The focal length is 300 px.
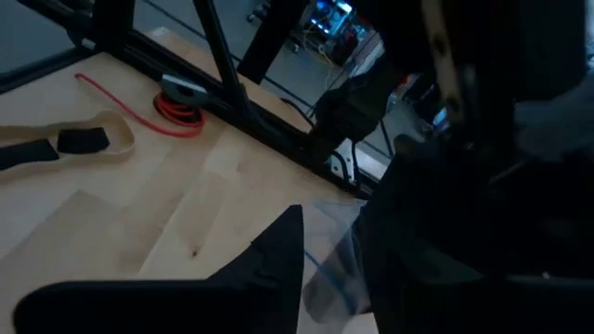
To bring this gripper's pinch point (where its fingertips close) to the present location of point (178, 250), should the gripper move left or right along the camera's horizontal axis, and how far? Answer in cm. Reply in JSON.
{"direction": "left", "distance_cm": 13.0}

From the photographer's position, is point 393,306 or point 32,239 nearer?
point 393,306

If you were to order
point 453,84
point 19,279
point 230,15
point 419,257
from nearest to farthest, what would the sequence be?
1. point 419,257
2. point 453,84
3. point 19,279
4. point 230,15

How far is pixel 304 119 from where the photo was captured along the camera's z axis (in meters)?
0.643

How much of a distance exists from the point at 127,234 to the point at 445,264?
291mm

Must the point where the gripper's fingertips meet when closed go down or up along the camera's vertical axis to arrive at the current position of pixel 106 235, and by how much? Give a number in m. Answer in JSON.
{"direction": "down", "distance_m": 0.041}

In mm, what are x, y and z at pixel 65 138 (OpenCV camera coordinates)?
(-226, -28, 286)

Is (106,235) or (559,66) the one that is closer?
(559,66)

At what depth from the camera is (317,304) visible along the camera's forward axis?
0.116 meters

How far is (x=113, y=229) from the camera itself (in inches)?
10.80

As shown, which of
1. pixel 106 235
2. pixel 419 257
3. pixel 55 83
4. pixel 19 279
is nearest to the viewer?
pixel 419 257

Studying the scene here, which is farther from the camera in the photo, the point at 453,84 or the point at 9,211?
the point at 9,211

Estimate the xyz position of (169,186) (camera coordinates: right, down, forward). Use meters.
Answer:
(-0.149, 0.020, 0.342)

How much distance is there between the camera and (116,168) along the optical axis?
31.8cm

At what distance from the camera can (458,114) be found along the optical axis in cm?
10.2

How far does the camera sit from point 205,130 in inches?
17.54

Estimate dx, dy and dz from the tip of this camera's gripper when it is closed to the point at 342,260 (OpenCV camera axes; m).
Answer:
(0.006, 0.018, 0.010)

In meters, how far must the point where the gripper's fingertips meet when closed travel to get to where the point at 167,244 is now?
0.239

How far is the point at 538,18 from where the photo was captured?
0.243 ft

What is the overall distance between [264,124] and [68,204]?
296mm

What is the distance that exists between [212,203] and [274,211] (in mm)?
88

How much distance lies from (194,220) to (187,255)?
44 millimetres

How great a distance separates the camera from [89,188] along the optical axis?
11.30 inches

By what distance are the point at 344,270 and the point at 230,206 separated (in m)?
0.277

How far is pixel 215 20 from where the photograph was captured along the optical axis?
1.338 ft

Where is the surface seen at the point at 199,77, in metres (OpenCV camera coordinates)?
(-0.166, -0.148, 0.490)

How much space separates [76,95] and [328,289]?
0.391m
